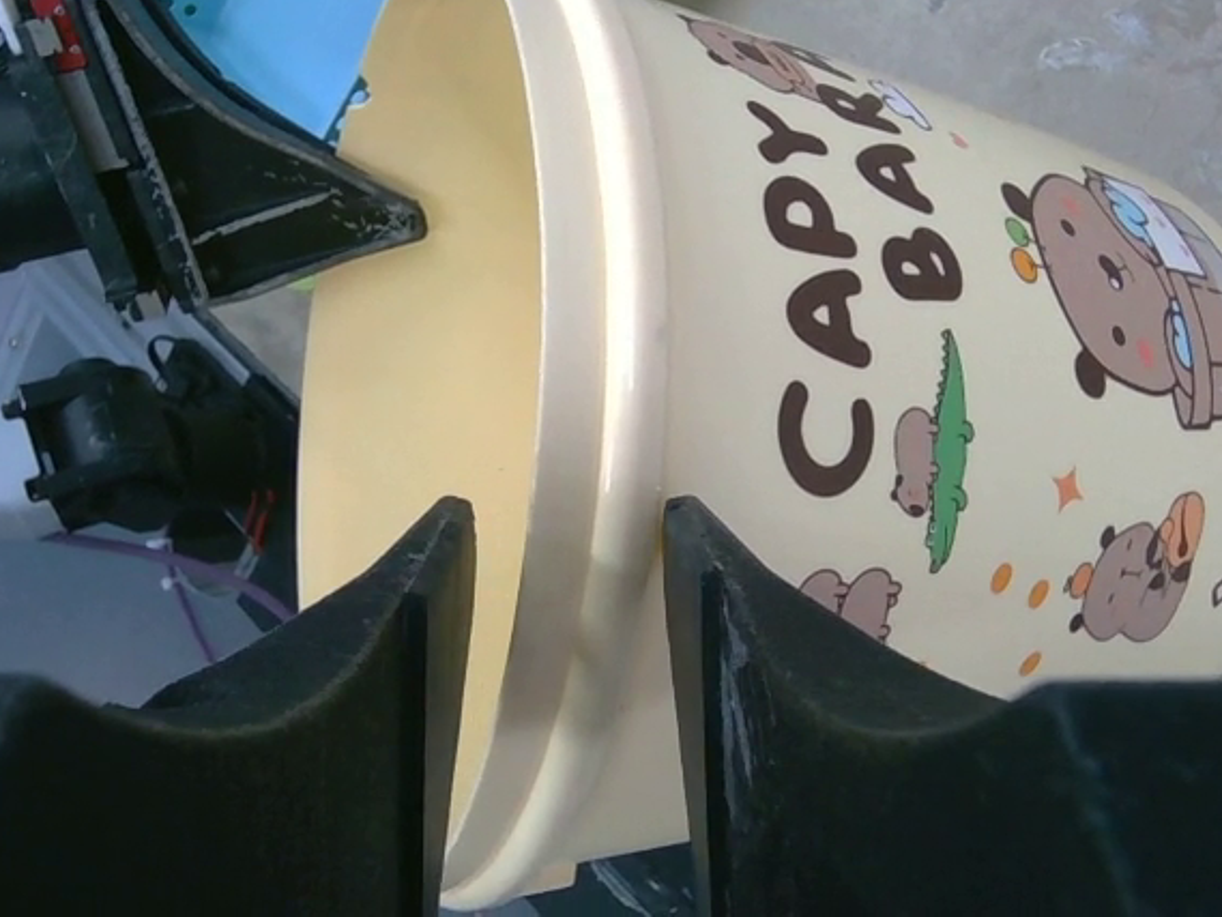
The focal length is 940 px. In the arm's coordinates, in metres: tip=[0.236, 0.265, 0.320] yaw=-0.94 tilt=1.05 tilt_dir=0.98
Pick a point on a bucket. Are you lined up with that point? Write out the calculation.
Bucket: pixel (778, 293)
Going straight down, the gripper lands at: (567, 512)
Error right in the image ≈ 0.026 m
Error up in the image ≈ 0.038 m
Image right, in the arm's axes = (cos(yaw), sin(yaw)) = (cos(-0.94), sin(-0.94)) = (0.590, -0.808)
Image up, in the arm's axes = (-sin(yaw), cos(yaw)) = (0.808, 0.590)
Move = error right × image right + error up × image up = 0.026 × (0.590, -0.808) + 0.038 × (0.808, 0.590) = (0.046, 0.001) m
Target = tip + move = (0.236, 0.265) + (0.046, 0.001) = (0.282, 0.266) m
Length of the move = √(0.046² + 0.001²) = 0.046 m
Lined up (within 0.02 m)? 0.046 ≥ 0.02, so no
